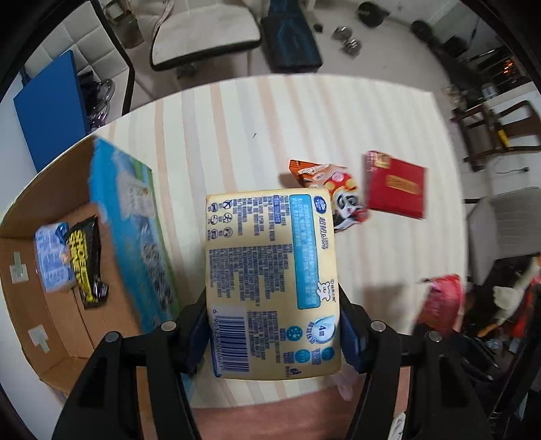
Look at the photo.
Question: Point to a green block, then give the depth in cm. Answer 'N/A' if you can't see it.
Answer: N/A

